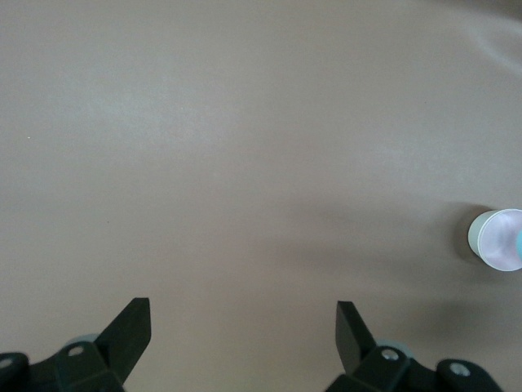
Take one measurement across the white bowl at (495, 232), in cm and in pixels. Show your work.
True size ~ 10.9 cm
Edge pixels: (495, 211), (495, 268)
Size in the image = 268 - 211 = 57 px
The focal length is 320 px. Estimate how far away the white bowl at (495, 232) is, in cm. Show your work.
Distance = focal length * true size / size in the image = 320 * 10.9 / 57 = 61.2 cm
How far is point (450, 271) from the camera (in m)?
0.639
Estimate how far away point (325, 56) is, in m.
0.579
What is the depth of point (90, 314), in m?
0.614
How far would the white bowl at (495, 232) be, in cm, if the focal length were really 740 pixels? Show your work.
Distance = focal length * true size / size in the image = 740 * 10.9 / 57 = 141.5 cm
